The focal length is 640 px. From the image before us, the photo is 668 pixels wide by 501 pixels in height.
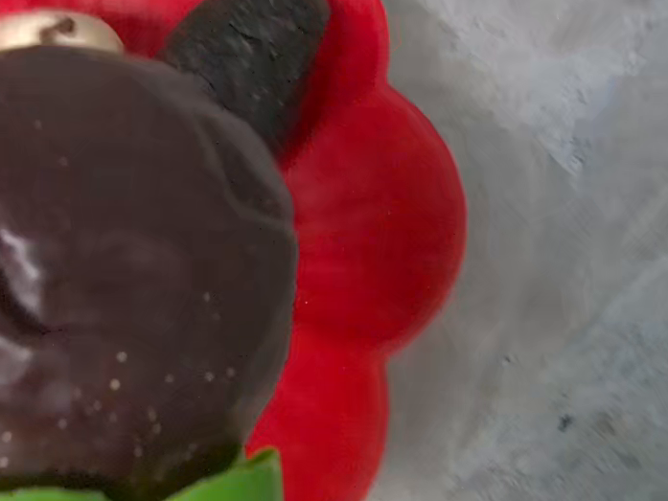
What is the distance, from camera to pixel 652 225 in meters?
0.303

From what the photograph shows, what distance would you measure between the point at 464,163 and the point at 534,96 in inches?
1.62

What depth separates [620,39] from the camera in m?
0.323

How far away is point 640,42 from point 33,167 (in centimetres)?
30.5

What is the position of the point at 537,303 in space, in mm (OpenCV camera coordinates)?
(71, 19, 286)

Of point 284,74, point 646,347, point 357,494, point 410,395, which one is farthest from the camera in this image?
point 646,347

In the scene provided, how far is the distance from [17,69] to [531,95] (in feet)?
0.853

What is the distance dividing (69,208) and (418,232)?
17.5cm

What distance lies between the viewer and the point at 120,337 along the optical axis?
7.0 cm

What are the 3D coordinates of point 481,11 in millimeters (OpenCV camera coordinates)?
(58, -97, 316)

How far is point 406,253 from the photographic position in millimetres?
237

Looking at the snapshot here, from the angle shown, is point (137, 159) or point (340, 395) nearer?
point (137, 159)

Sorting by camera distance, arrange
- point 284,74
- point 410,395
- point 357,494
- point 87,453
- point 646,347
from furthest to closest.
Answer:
1. point 646,347
2. point 410,395
3. point 284,74
4. point 357,494
5. point 87,453

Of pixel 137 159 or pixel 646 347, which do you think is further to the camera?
pixel 646 347

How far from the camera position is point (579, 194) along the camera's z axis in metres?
0.301

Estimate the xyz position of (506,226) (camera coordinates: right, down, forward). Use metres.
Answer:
(0.062, -0.009, 0.291)

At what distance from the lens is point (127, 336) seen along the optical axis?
0.071 meters

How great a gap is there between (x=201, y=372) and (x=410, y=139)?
0.574 ft

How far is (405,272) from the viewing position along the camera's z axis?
0.234m

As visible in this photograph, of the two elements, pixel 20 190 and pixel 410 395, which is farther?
pixel 410 395

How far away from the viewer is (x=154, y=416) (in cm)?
7.2

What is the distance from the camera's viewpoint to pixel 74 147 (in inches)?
2.96
